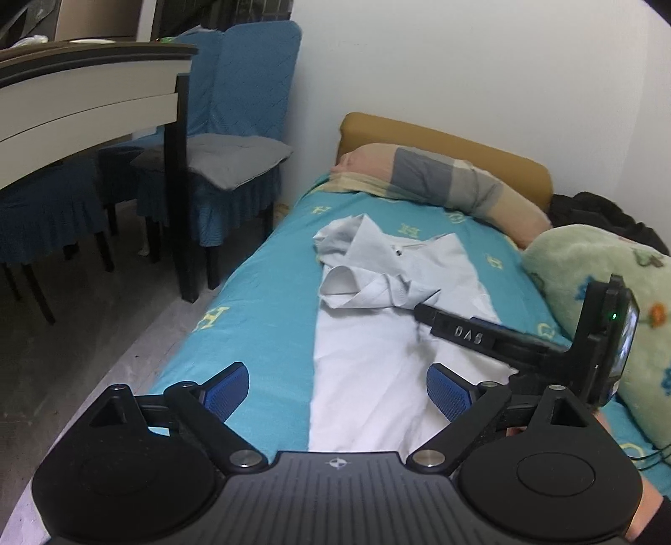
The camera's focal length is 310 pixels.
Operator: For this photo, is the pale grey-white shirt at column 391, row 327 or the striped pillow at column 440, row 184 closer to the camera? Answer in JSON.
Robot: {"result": "pale grey-white shirt"}
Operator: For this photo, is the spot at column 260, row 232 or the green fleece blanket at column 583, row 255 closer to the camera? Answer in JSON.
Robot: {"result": "green fleece blanket at column 583, row 255"}
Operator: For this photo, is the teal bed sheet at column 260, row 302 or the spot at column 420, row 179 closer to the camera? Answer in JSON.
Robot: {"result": "teal bed sheet at column 260, row 302"}
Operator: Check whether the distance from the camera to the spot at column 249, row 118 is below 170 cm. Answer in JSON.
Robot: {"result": true}
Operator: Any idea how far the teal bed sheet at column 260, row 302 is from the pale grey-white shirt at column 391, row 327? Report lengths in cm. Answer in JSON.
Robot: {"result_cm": 17.0}
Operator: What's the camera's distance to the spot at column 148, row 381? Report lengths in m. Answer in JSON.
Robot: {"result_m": 0.684}
